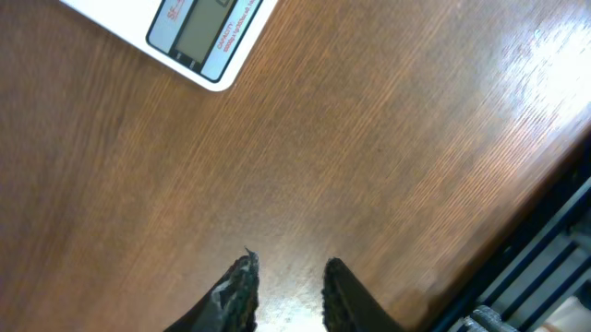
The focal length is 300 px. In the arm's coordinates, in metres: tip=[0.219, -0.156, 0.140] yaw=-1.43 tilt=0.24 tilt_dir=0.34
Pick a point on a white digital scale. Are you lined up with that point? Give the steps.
White digital scale: pixel (196, 33)
Where the gripper would land: (304, 168)
Offset right in the picture ≈ -0.075 m
Offset up in the picture ≈ 0.097 m
Picture right, in the arm's axes = (cos(yaw), sin(yaw)) = (cos(-1.43), sin(-1.43)) = (0.140, -0.990)
Picture up, in the arm's axes = (-sin(yaw), cos(yaw)) = (0.990, 0.140)
Move = offset right * picture right + offset up * picture up = -0.075 * (0.140, -0.990) + 0.097 * (0.990, 0.140) = (0.086, 0.088) m
Goal = tip + move = (0.219, -0.156) + (0.086, 0.088) = (0.305, -0.068) m
Distance to move = sqrt(0.086^2 + 0.088^2) = 0.123 m
Lined up (within 0.02 m)? 0.123 >= 0.02, so no
